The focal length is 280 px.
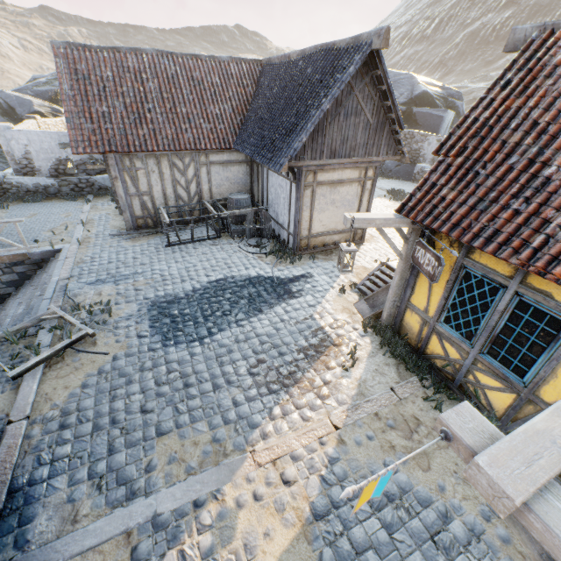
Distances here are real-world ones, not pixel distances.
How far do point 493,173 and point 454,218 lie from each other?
92 cm

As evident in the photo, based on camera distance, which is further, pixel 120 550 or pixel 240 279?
pixel 240 279

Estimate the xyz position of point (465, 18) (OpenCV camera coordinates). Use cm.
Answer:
(4618, -6518, 6988)

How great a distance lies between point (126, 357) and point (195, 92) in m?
10.4

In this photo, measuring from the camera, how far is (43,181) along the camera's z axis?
14039 mm

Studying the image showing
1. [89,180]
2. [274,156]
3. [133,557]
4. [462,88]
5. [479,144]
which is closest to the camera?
[133,557]

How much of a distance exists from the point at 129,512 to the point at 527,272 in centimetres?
637

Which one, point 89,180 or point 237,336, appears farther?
point 89,180

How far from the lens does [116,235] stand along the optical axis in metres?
10.7

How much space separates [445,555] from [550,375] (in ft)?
9.07

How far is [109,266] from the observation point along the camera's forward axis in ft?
29.3

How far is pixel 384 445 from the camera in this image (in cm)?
456

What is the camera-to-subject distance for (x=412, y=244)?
553 centimetres

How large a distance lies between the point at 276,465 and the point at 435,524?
87.8 inches

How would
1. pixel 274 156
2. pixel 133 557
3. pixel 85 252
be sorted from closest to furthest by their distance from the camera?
pixel 133 557, pixel 274 156, pixel 85 252

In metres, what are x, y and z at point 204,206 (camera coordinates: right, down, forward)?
(-3.20, -3.12, 11.83)

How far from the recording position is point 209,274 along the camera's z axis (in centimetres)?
872

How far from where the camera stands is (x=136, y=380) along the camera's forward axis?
17.9ft

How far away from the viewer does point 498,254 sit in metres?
3.89

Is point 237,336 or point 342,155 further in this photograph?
point 342,155

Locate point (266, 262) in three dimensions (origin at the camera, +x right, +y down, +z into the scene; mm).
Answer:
(-459, -608, 9484)

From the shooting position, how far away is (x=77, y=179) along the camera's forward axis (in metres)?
14.4

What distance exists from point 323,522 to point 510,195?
17.4 ft
